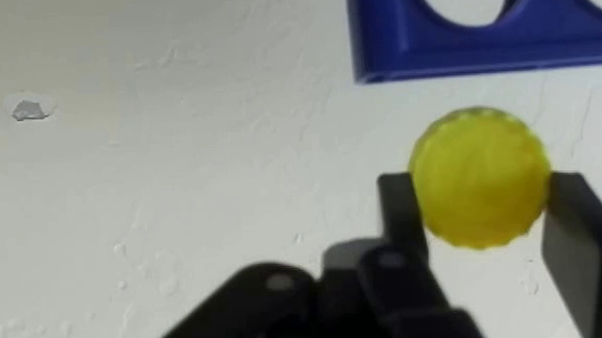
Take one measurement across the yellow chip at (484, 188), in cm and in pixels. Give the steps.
True size: about 3.1 cm
Edges: (462, 110), (501, 244)
Size in pixels = sqrt((501 - 462)^2 + (244 - 110)^2) = 140 px
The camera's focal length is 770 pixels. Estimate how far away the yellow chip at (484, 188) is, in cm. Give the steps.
Depth = focal length * true size / size in pixels = 770 * 3.1 / 140 = 17.1 cm
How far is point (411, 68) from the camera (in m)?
0.159
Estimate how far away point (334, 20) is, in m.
0.375
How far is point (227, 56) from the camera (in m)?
0.359
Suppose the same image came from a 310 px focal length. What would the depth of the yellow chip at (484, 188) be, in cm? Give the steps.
Depth = focal length * true size / size in pixels = 310 * 3.1 / 140 = 6.9 cm
